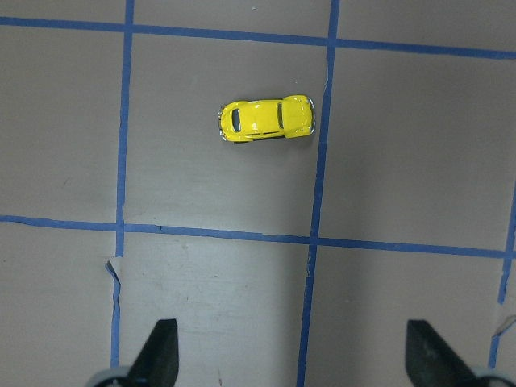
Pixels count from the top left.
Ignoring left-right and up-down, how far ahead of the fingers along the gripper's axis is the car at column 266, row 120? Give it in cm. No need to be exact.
Estimated 28 centimeters.
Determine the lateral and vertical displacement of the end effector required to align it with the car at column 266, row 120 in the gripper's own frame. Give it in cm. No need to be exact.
Shift 1 centimeter left and 11 centimeters up.
